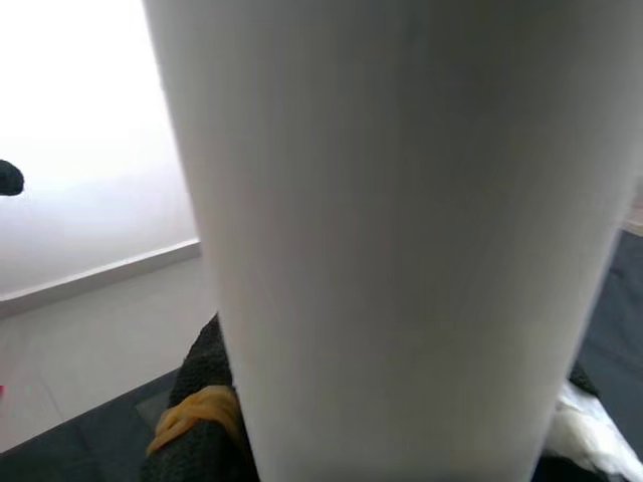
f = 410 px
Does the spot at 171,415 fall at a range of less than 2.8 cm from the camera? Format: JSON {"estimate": false}
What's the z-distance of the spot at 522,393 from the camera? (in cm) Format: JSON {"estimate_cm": 6.1}
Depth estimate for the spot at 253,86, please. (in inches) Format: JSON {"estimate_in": 1.9}
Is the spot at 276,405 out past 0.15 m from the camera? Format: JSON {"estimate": false}
